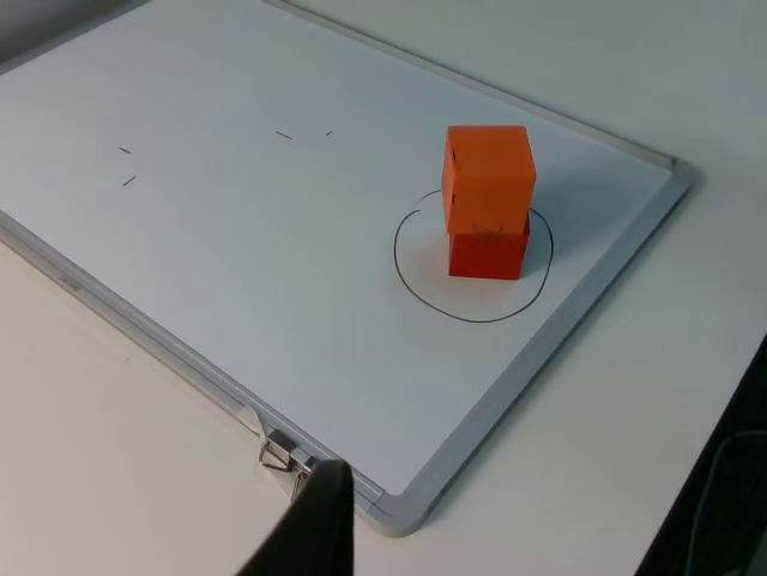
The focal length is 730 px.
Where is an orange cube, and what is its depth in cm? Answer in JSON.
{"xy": [488, 173], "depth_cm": 45.3}
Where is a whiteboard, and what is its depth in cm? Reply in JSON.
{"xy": [219, 162], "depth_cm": 61.8}
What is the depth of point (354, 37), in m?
0.76
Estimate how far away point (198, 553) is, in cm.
40.5
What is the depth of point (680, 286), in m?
0.53
